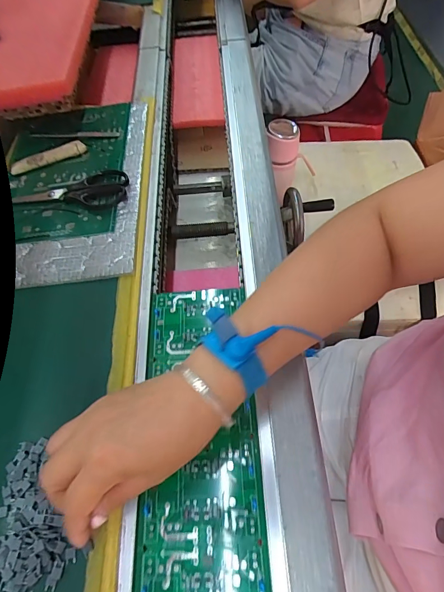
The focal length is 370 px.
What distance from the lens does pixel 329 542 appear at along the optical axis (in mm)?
257

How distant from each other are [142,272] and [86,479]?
223 millimetres

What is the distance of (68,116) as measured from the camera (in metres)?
0.52

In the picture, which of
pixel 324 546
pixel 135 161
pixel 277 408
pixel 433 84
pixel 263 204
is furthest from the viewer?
pixel 433 84

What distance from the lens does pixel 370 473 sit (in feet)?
1.06

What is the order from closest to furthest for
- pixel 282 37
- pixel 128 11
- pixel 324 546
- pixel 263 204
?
pixel 324 546 < pixel 263 204 < pixel 128 11 < pixel 282 37

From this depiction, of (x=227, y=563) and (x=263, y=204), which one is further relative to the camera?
(x=263, y=204)

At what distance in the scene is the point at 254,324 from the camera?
0.862 feet

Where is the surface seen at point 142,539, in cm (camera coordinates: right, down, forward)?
(-5.8, 17.9, 27.3)

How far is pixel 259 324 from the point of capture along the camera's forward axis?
0.856ft

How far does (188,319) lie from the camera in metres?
0.37

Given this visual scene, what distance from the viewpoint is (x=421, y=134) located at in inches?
42.57

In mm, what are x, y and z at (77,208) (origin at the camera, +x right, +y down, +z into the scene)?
(-168, -101, 429)

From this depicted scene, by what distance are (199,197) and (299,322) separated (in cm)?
37.4

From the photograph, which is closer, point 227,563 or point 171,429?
point 171,429

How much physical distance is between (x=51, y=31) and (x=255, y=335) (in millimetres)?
572

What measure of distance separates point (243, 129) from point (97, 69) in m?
0.37

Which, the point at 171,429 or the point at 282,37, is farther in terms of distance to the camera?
the point at 282,37

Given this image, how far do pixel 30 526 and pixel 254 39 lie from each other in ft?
3.79

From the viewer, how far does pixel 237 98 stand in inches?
21.45

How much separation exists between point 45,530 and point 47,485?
60 millimetres

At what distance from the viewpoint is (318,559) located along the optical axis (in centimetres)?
25.3

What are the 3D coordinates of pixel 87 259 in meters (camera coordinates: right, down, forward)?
(-0.142, -0.039, 0.391)
